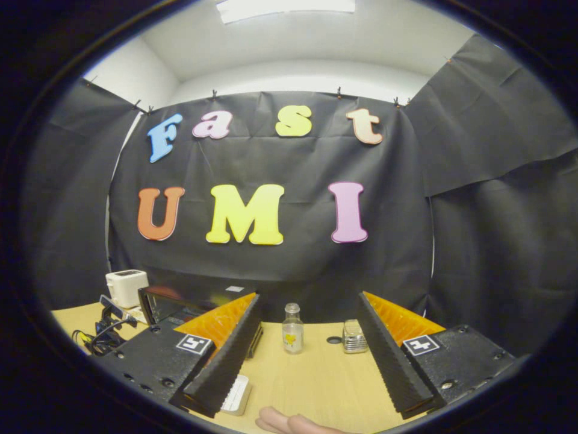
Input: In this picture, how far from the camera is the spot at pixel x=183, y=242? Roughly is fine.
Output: 82 cm.
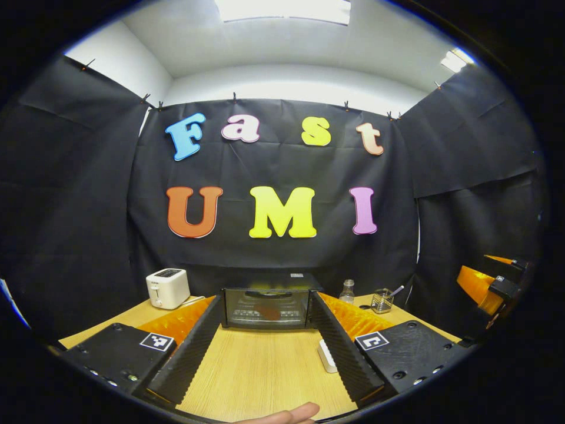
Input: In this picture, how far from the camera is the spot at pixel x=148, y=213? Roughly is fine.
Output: 78 cm.
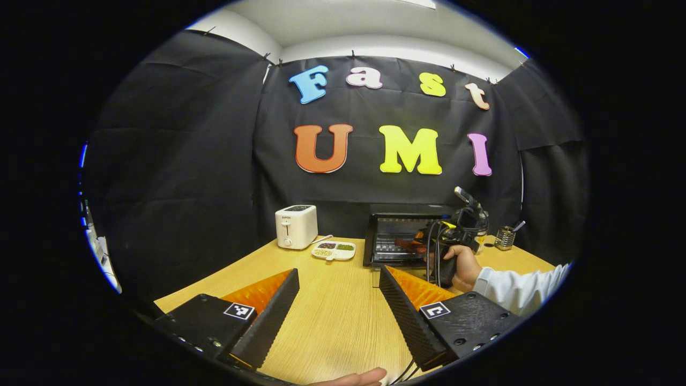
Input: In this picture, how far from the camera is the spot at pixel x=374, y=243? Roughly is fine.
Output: 46 cm.
